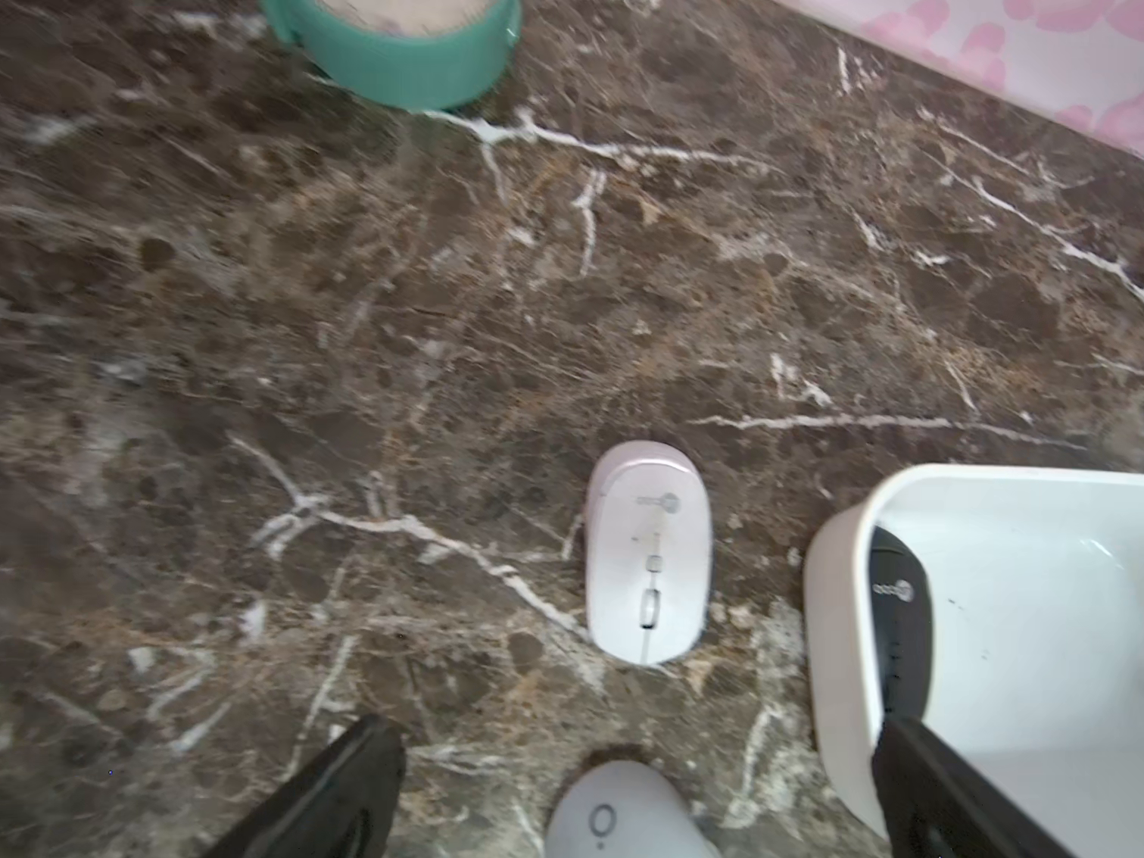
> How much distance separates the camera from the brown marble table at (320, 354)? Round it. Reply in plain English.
Estimated at 10 inches.
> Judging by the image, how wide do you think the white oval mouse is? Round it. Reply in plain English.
Something like 2 inches.
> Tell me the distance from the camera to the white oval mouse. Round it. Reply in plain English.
The white oval mouse sits about 9 inches away.
